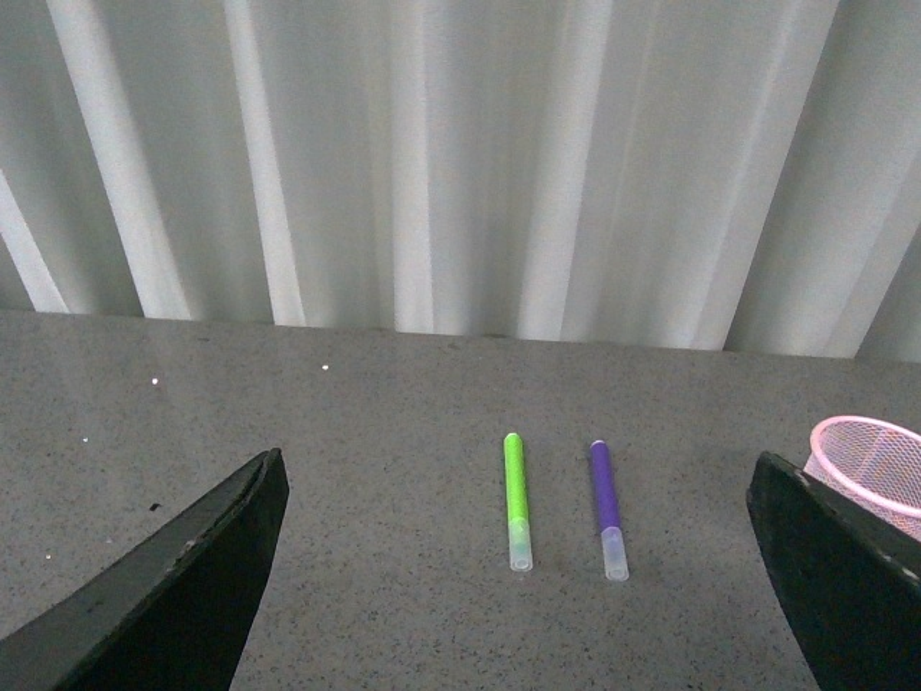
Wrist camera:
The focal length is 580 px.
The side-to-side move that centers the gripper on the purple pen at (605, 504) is 10.5 cm right.
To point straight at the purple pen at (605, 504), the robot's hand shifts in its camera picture down.
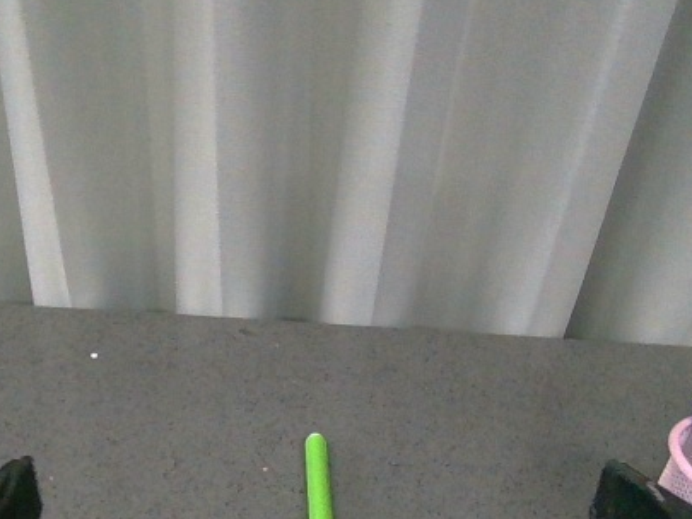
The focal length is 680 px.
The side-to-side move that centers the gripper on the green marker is 3.8 cm right.
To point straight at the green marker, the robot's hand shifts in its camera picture down.
